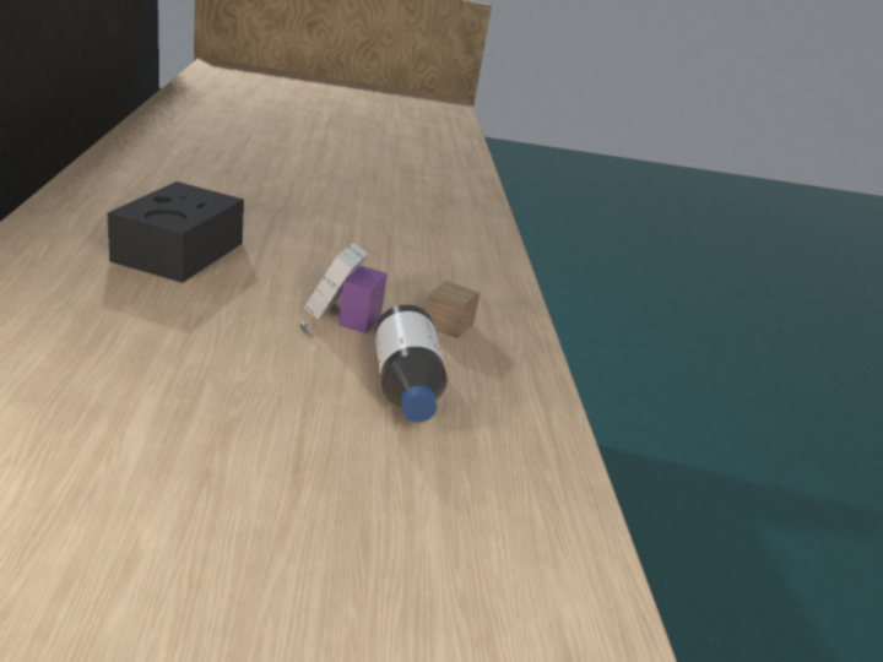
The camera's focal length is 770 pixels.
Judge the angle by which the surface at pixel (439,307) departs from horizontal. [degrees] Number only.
90
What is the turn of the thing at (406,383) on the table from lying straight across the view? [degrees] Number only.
82
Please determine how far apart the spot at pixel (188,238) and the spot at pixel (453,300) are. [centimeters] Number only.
30
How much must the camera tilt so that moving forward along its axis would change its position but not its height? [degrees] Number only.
29
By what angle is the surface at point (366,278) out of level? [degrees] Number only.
0
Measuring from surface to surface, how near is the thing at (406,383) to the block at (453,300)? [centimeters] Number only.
6
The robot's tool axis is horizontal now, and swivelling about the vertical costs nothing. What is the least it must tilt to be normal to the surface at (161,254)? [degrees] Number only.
0
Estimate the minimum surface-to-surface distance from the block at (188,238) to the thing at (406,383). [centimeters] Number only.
24
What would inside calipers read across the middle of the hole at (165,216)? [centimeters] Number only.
4
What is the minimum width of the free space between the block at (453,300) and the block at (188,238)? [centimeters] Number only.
27
